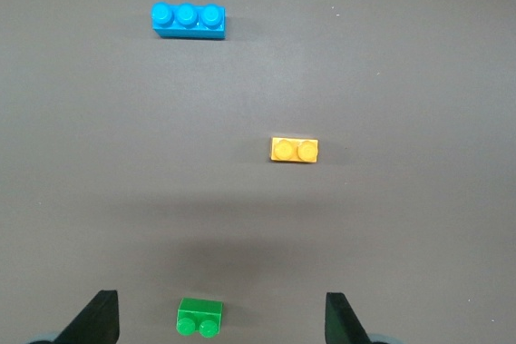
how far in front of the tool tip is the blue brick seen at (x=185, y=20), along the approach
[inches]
12.0 inches

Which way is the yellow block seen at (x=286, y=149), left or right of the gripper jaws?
right

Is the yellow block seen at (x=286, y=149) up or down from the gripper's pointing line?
up

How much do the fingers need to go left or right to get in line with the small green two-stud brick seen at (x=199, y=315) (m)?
0.056 metres left

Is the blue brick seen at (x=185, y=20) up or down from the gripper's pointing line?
up

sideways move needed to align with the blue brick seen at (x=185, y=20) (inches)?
2.7 inches left

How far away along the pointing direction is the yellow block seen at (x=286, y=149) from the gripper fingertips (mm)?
314 millimetres

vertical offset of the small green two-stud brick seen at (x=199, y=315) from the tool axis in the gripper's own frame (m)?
0.178 metres down

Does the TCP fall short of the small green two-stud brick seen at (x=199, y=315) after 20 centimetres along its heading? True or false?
true

